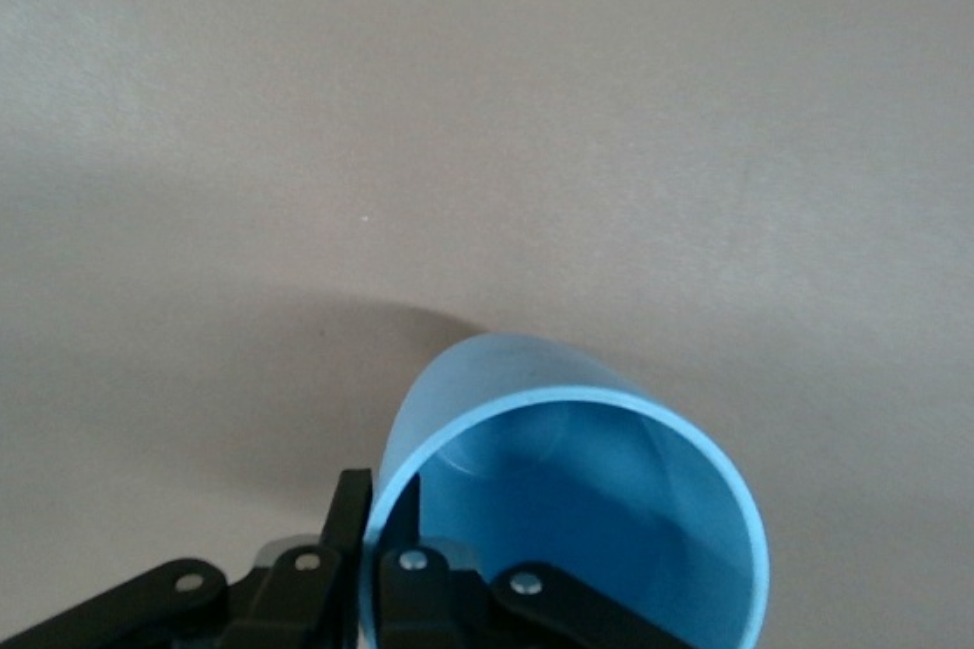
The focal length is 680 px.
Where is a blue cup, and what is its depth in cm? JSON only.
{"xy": [572, 502], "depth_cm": 19.5}
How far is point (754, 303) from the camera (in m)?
0.24
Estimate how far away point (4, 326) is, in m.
0.23
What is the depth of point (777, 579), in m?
0.25
